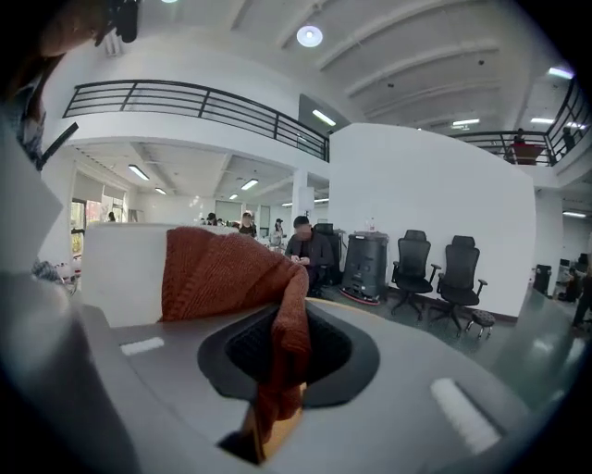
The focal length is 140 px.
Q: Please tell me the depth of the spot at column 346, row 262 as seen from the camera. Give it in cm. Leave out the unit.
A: 202.8
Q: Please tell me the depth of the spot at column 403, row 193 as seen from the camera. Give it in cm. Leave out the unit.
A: 179.6
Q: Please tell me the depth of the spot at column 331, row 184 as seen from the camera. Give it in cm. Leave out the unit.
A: 284.9
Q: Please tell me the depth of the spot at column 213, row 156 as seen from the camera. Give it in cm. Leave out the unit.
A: 238.8
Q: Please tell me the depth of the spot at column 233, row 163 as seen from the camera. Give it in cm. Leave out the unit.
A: 272.9
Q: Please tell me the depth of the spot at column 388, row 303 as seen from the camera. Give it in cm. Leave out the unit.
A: 160.0
